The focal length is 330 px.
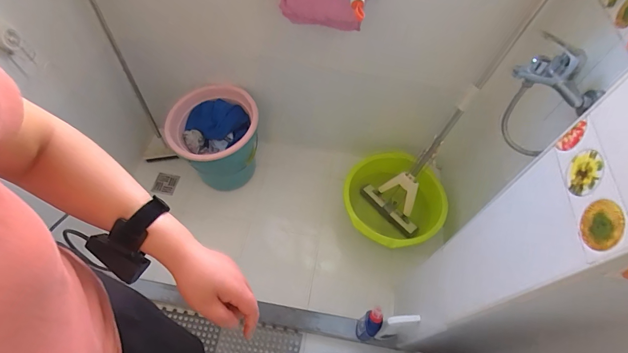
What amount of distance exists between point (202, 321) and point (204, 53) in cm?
105.1

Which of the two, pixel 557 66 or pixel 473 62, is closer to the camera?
pixel 557 66

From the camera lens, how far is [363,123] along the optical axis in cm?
147.7

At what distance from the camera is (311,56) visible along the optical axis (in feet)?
4.355

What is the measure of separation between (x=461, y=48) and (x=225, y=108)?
36.46 inches

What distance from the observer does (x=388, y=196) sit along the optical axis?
1.452 meters

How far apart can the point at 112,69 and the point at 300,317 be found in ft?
3.848

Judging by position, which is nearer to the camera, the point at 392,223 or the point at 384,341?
the point at 384,341

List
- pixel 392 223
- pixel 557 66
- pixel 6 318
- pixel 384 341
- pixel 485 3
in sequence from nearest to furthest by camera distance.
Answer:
pixel 6 318 → pixel 557 66 → pixel 485 3 → pixel 384 341 → pixel 392 223

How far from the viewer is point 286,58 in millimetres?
1373

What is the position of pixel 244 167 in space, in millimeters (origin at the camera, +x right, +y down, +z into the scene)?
(-302, -38, 1443)

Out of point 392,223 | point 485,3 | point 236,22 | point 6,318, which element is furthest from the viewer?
point 392,223

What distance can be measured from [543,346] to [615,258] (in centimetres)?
51.6

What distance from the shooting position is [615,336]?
2.063 ft

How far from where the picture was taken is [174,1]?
117.0cm

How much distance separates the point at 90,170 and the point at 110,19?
110.5cm

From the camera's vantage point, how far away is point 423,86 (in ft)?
3.943

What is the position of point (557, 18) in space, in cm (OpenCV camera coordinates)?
(62.4, -40.5, 84.8)

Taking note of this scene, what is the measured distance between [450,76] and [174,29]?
1.035 m

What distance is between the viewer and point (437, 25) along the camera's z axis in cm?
109.5

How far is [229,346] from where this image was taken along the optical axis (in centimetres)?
119.0

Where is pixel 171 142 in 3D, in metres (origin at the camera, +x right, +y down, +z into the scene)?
(-0.547, -0.129, 1.272)
